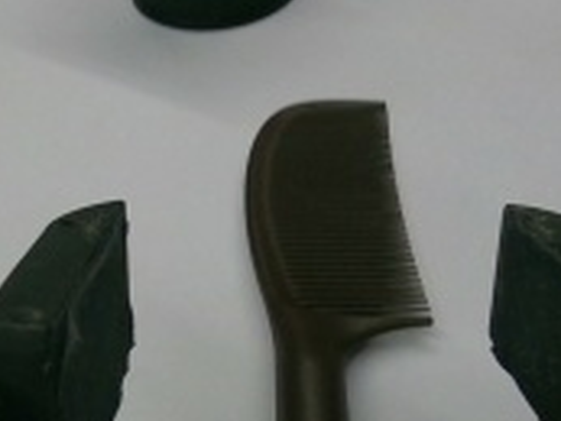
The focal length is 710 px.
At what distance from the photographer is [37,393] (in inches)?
2.50

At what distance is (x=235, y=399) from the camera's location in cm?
19.5

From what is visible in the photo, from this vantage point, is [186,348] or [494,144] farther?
[494,144]

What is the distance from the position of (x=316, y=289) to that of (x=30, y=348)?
15.2cm

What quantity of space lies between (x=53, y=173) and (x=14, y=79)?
0.220 ft

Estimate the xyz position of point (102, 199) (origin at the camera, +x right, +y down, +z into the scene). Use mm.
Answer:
(-64, -4, 251)

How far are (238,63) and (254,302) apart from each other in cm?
12.4

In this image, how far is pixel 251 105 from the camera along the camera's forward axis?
28.1cm

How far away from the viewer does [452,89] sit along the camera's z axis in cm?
27.9

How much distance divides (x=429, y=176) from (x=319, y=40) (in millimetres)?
93

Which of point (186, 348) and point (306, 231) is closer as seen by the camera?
point (186, 348)

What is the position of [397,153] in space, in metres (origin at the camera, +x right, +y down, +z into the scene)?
(0.042, -0.021, 0.257)

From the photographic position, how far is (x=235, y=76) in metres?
0.293

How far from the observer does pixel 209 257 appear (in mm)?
230

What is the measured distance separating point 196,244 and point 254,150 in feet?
0.148

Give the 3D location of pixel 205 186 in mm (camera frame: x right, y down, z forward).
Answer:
(-27, -9, 252)

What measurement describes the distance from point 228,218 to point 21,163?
88 millimetres

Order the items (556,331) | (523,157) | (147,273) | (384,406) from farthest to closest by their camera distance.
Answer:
(523,157)
(147,273)
(384,406)
(556,331)

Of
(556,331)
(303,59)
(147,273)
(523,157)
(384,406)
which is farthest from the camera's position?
(303,59)

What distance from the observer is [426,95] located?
278 mm

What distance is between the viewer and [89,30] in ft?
1.063

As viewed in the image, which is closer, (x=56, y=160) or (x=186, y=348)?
(x=186, y=348)

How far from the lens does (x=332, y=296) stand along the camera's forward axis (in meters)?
0.207
